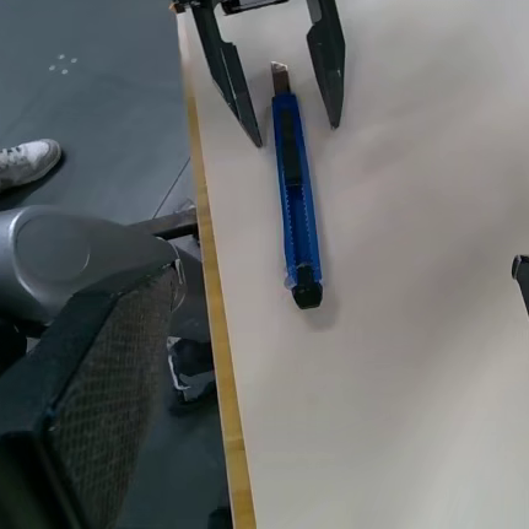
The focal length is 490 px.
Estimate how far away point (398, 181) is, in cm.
23.2
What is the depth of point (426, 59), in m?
0.263
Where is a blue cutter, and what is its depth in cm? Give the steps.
Position in the image: (301, 241)
Edges: (279, 186), (310, 184)
Size in pixels = √((310 − 279)² + (186 − 184)²) = 31 px
True size ≈ 1.4 cm
Depth = focal length × true size ÷ size in pixels = 490 × 1.4 ÷ 31 = 22.1 cm
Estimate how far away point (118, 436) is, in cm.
7.0
